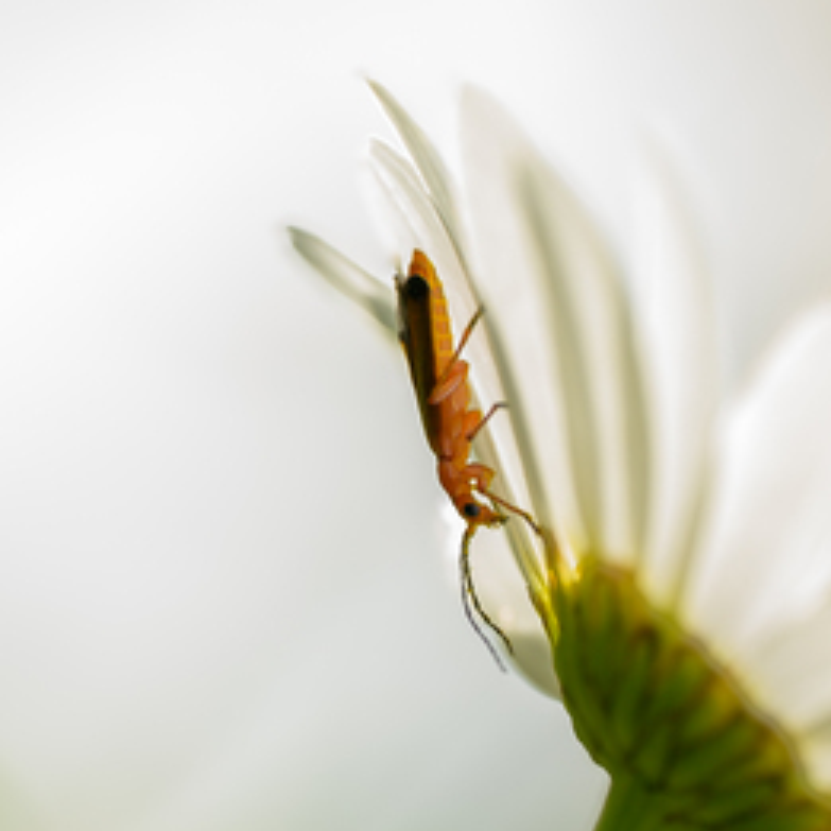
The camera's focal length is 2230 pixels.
The estimated length of the white petal at (561,332) is 1.6 cm.
The breadth of the white petal at (561,332) is about 0.4 cm.
The white daisy flower is at a depth of 7.4 cm.
The photo places the white petal at (561,332) at a depth of 7.4 cm.
